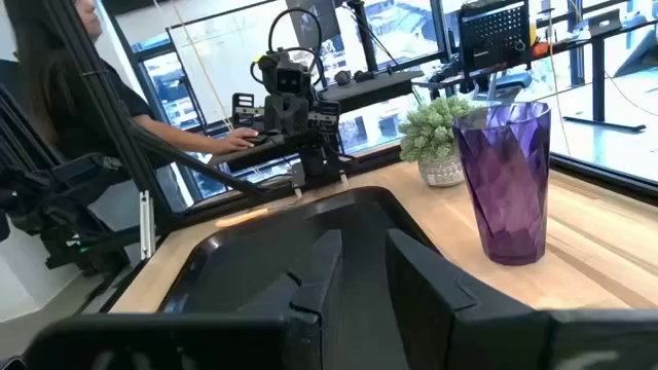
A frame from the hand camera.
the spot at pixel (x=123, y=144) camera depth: 0.675 m.
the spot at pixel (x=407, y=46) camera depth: 3.449 m.
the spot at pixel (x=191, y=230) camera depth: 0.728 m.
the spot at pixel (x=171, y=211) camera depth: 0.766 m.
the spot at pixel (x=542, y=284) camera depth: 0.321 m.
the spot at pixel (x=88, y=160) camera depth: 0.716 m.
